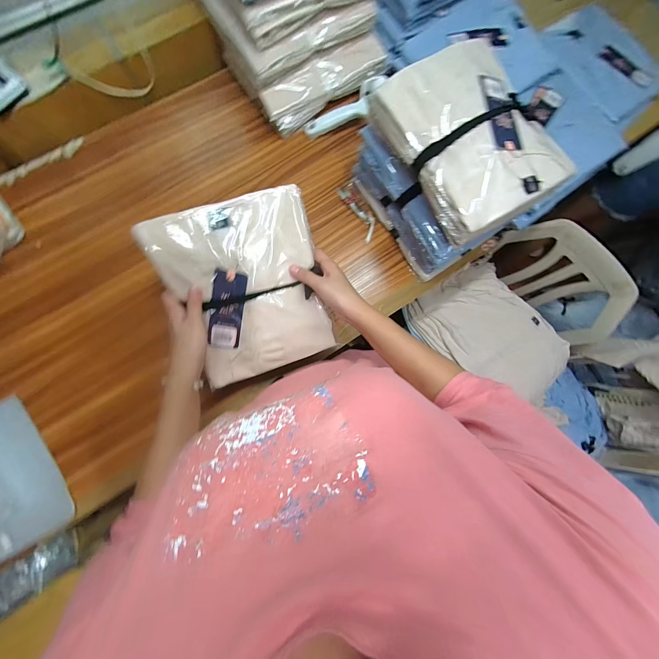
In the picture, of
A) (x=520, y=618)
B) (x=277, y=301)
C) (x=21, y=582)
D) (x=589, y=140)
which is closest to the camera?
(x=520, y=618)

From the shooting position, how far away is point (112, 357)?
524mm

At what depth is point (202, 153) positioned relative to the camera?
0.583 m

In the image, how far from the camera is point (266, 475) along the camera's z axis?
219 mm

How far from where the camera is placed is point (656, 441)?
907 millimetres

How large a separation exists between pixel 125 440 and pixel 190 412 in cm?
25.8

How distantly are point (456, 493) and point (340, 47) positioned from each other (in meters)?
0.734

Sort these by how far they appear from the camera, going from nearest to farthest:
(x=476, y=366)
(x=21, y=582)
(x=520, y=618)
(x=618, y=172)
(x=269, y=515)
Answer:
(x=520, y=618), (x=269, y=515), (x=21, y=582), (x=476, y=366), (x=618, y=172)

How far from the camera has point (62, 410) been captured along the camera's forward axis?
502 mm

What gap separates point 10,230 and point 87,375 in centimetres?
29.4

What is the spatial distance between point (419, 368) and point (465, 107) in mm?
365

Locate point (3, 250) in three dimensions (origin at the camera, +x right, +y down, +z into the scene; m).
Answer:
(-0.585, -0.142, 0.512)

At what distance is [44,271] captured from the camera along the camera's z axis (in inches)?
20.70

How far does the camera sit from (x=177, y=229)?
365 millimetres

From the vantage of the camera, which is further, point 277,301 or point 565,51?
point 565,51

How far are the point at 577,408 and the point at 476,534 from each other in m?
1.233

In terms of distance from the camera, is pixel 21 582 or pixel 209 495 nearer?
pixel 209 495

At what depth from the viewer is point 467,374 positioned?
370 mm

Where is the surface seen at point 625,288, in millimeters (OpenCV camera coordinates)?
(758, -105, 731)

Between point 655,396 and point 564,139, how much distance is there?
0.818m

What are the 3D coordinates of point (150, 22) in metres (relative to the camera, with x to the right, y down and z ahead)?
(-0.314, -0.539, 0.501)

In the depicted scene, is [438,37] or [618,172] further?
[618,172]

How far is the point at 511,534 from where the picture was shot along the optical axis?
15.4 centimetres
